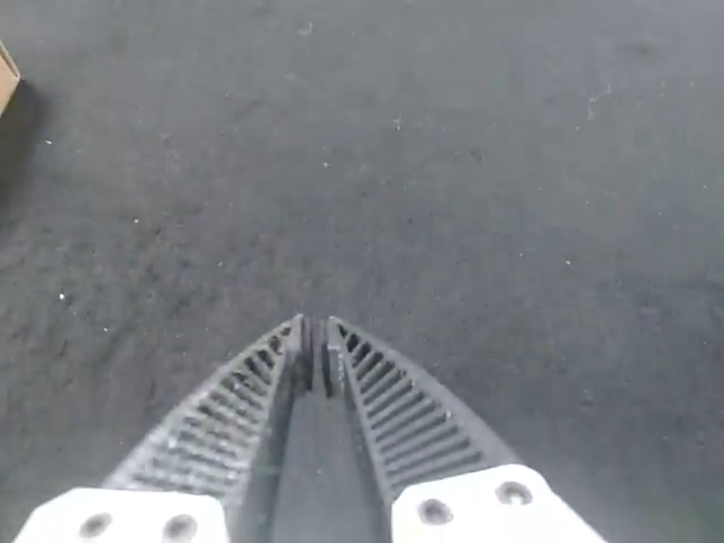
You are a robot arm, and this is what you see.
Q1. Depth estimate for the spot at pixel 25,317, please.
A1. ~21.1 centimeters

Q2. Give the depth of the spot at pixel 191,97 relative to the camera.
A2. ~27.2 centimeters

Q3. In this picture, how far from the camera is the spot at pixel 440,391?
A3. ~10.3 centimeters

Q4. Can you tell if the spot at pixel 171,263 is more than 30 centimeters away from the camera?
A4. no

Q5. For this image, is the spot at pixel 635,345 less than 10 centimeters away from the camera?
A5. no

